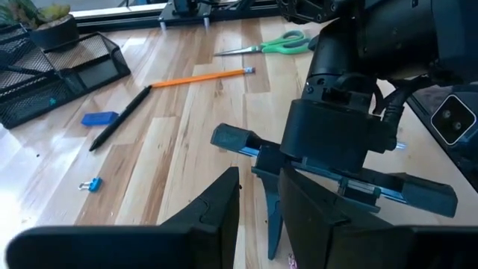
1. How far should the end effector advance along its axis to be level with the blue clip?
13.9 cm
2. How big is the sideways gap from the hand to the small blue block, and which way?
21.5 cm left
3. Does the blue clip lie on the left-hand or right-hand side of the gripper?
Left
4. Measure how far the blue clip sits above or below the gripper's centerline in the wrist view.
8.7 cm down
5. fingertips to the small blue block, forward component along the gripper's axis only?
23.7 cm
